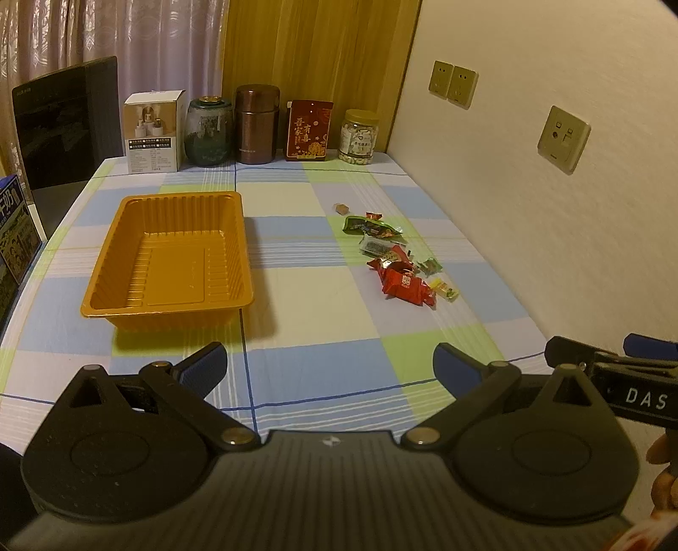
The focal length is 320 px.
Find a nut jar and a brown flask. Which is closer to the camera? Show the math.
Nut jar: pixel (359, 138), depth ≈ 78.9 cm
Brown flask: pixel (257, 125), depth ≈ 69.8 cm
Depths: 69.8 < 78.9
Answer: brown flask
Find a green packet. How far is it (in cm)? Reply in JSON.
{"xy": [369, 225], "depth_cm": 57.1}
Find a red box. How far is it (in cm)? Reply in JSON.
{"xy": [308, 129], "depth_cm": 74.7}
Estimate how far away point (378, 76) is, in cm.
77.5
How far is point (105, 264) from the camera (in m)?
0.345
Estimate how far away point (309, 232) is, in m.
0.568
